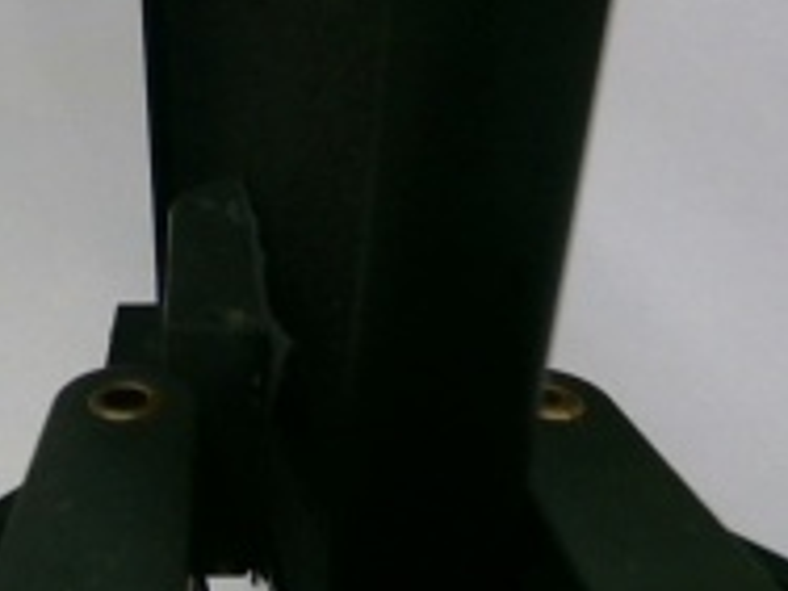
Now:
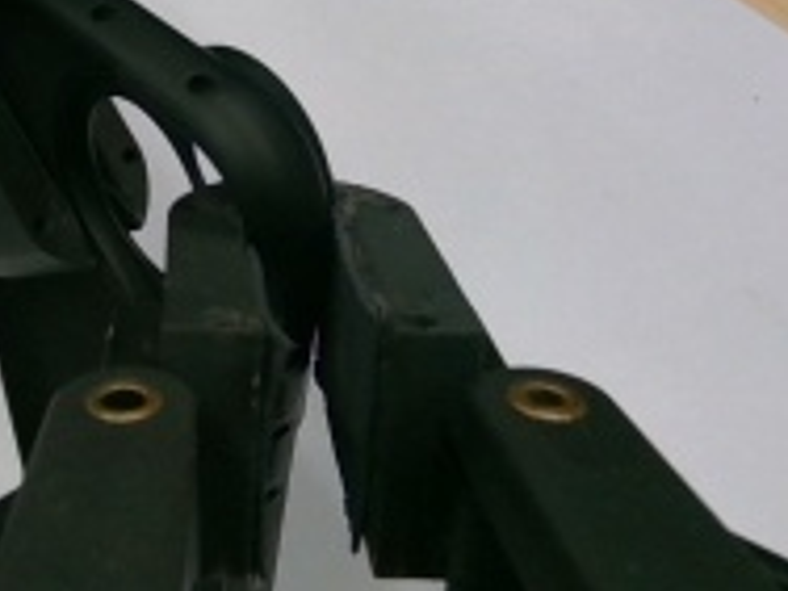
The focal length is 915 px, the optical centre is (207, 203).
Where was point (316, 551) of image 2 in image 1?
hidden
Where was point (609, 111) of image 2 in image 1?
out of view
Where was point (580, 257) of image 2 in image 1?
out of view
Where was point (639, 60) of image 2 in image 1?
out of view
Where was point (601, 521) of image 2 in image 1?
on the gripper
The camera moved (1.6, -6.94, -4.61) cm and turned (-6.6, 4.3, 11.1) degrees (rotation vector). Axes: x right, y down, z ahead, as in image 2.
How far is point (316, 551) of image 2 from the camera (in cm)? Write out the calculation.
Match in image 1: hidden, so can't triangulate
Depth: about 25.0 cm
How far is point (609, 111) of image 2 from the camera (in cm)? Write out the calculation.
Match in image 1: out of view, so can't triangulate
Depth: about 37.0 cm
